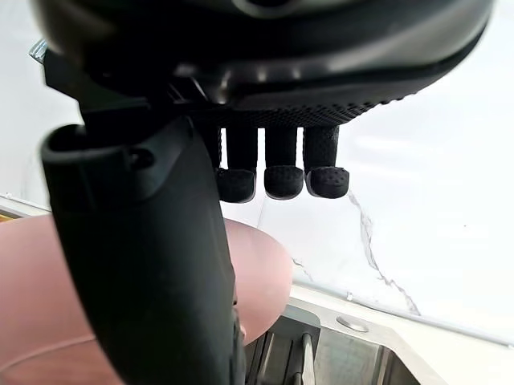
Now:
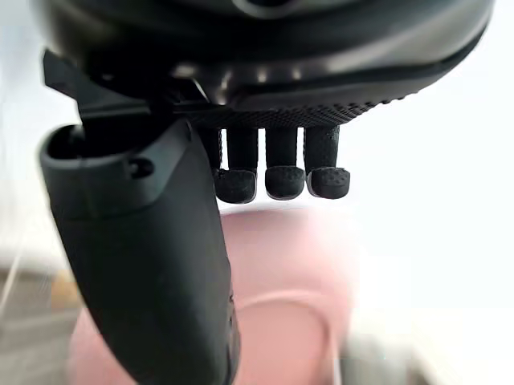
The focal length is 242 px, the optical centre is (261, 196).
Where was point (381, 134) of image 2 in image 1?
[387, 127]
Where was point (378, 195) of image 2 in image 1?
[373, 195]
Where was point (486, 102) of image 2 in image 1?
[501, 112]
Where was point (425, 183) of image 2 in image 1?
[424, 189]
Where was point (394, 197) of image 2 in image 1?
[389, 200]
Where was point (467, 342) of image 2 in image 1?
[440, 363]
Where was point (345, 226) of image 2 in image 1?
[332, 224]
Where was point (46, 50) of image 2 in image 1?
on the gripper
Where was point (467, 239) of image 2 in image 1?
[456, 255]
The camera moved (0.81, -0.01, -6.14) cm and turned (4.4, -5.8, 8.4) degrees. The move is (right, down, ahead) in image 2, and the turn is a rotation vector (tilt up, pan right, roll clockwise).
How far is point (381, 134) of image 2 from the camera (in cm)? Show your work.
In image 1: (387, 127)
Lens distortion: small
Corrected for the turn = (387, 127) rotated by (-4.4, 5.8, -8.4) degrees = (406, 123)
Disparity in x = 406 - 381 = 25 px
Pixels from centre = 406 - 261 = 145 px
Depth = (focal length · move right - pixels from centre · move ahead) / disparity = (242 · 0.81 - 145 · (-6.14)) / 25 = (196.02 - (-890.3)) / 25 = 1086.32 / 25 = 43.5 cm
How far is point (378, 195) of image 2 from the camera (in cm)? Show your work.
In image 1: (373, 195)
Lens distortion: small
Corrected for the turn = (373, 195) rotated by (-4.4, 5.8, -8.4) degrees = (404, 195)
Disparity in x = 404 - 378 = 26 px
Pixels from centre = 404 - 261 = 143 px
Depth = (focal length · move right - pixels from centre · move ahead) / disparity = (242 · 0.81 - 143 · (-6.14)) / 26 = (196.02 - (-878.02)) / 26 = 1074.04 / 26 = 41.3 cm
